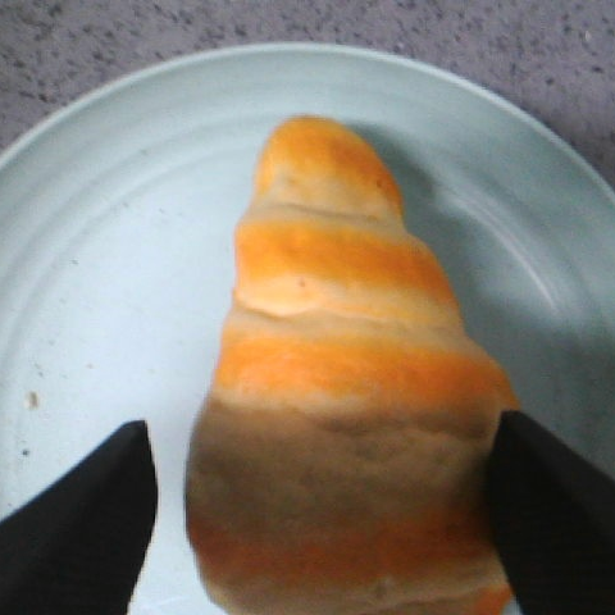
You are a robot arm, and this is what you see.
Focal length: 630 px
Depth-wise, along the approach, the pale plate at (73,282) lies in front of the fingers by 7.6 cm.
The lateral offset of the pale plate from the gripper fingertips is 7.5 cm left.
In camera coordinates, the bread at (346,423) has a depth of 10.6 cm.
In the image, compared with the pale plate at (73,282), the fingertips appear lower.
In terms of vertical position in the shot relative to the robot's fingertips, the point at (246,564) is further down.
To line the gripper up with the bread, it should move 0.2 cm right and 1.3 cm up.
